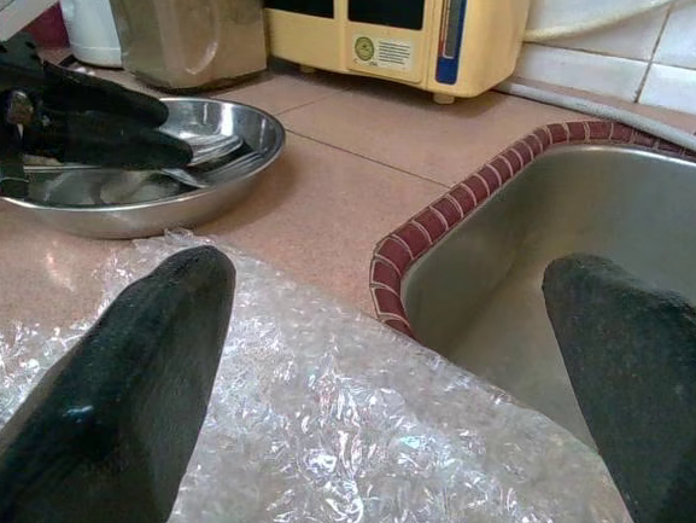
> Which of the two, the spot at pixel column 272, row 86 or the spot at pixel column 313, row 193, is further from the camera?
The spot at pixel column 272, row 86, I'd say.
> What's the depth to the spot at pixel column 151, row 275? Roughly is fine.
Estimated at 3 in.
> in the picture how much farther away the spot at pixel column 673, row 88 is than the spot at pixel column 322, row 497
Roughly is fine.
The spot at pixel column 673, row 88 is 12 in farther back.
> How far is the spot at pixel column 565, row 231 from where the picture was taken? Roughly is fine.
Its depth is about 16 in.
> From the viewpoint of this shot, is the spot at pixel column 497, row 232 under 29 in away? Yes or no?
yes
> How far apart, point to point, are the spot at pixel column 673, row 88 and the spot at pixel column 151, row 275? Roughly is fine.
Somewhere around 19 in.
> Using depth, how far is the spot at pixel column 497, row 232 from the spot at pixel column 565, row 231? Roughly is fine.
Around 4 in, point to point.
